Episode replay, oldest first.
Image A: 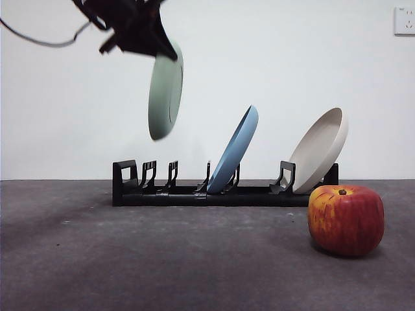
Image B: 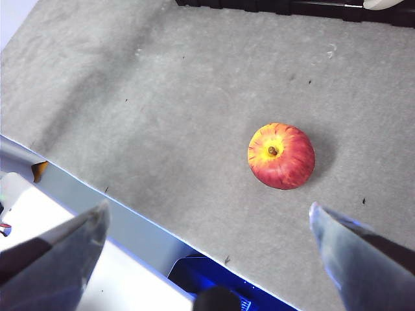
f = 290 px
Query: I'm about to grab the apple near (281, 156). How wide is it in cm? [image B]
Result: From the image, the width of the apple near (281, 156) is estimated at 6.8 cm.
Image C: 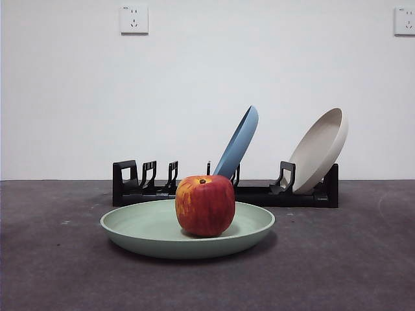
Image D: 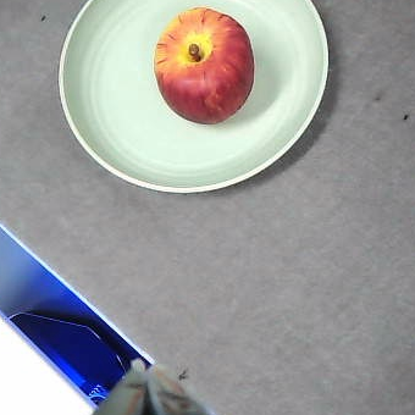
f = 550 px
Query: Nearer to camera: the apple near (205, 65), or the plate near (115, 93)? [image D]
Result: Of the two, the apple near (205, 65) and the plate near (115, 93), the one nearest the camera is the apple.
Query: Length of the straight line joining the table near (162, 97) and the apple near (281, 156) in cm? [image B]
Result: Measured in 3D, the distance from the table near (162, 97) to the apple near (281, 156) is 25.1 cm.
